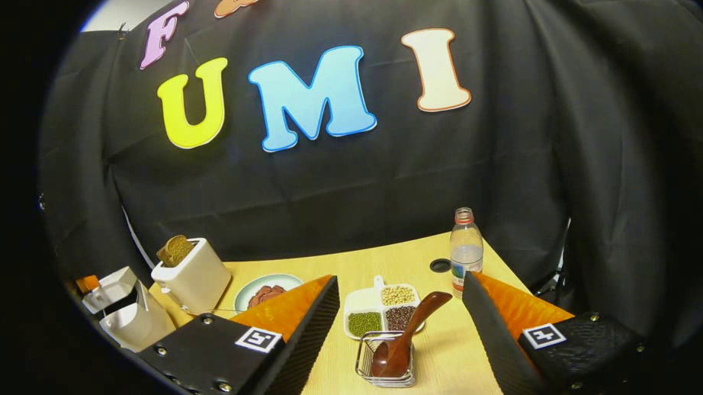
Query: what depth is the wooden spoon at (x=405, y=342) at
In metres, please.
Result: around 0.258 m
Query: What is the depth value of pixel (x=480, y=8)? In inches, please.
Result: around 19.4 in
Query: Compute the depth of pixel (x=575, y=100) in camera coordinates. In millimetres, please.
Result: around 408 mm
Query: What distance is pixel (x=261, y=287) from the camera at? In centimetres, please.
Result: around 58.4 cm
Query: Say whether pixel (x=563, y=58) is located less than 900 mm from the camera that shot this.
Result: yes
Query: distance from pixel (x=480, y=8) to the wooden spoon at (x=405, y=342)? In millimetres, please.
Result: around 1009 mm
